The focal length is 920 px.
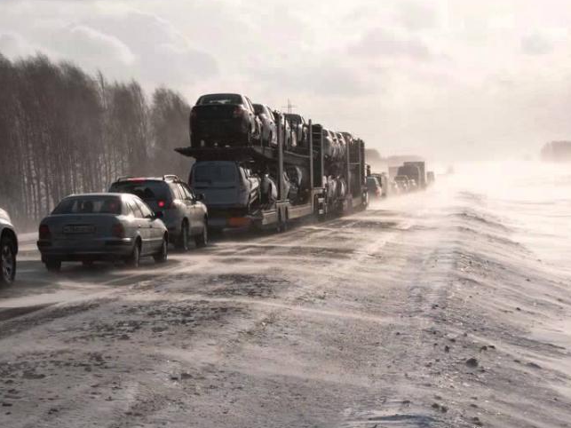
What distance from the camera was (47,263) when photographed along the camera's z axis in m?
17.4

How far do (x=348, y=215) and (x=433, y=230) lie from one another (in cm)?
1437

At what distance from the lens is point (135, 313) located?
10913 mm

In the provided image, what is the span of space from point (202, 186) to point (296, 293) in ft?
47.7

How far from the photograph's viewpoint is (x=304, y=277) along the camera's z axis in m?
15.4

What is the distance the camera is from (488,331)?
11.0m

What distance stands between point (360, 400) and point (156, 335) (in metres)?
3.03

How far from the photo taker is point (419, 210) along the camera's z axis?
158ft

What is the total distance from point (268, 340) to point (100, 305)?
3.38 m

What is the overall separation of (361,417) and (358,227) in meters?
26.3

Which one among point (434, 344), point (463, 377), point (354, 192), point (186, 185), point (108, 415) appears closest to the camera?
point (108, 415)

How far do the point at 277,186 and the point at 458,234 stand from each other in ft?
20.8

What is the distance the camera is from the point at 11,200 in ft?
183

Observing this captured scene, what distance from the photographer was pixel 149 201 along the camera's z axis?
72.2 ft

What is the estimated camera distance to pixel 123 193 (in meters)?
19.4

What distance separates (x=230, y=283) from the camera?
563 inches

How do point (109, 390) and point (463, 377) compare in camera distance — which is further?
point (463, 377)

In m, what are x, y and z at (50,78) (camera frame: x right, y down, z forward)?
(-17.35, -9.97, 68.03)

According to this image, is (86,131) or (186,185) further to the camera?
(86,131)

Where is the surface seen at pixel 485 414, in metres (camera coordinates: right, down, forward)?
(1.47, 1.48, 6.80)

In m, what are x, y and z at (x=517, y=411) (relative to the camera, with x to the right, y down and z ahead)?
(1.81, 1.54, 7.21)

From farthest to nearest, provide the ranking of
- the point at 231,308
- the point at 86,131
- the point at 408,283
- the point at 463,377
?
the point at 86,131 > the point at 408,283 > the point at 231,308 > the point at 463,377

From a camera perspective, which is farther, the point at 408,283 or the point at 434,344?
the point at 408,283
